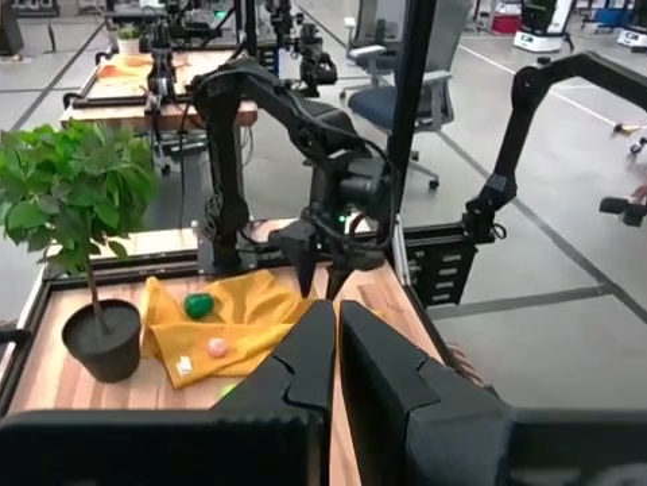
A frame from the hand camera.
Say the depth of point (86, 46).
About 5.86 meters from the camera.
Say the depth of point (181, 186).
About 2.70 meters from the camera.
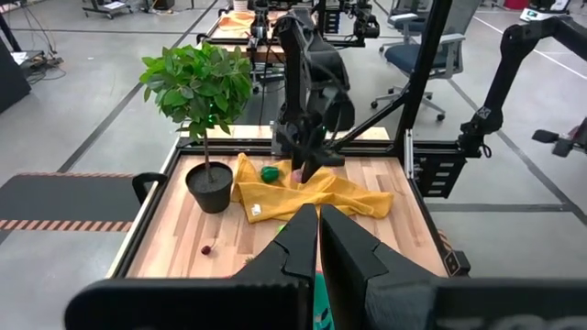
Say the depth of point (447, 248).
About 0.73 meters from the camera.
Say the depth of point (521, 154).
About 2.52 meters from the camera.
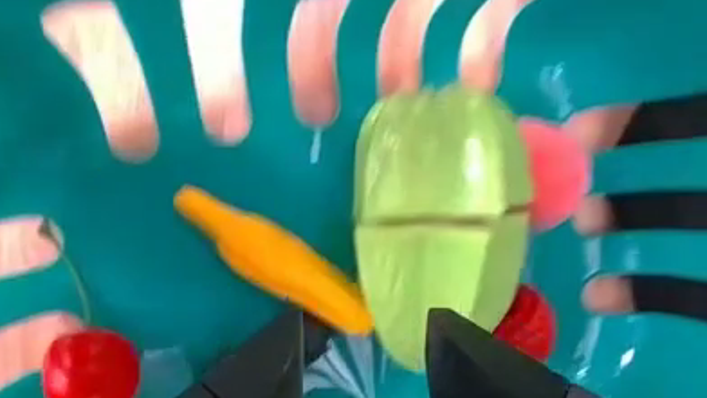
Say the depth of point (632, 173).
About 0.19 meters from the camera.
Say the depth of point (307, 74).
About 0.17 meters from the camera.
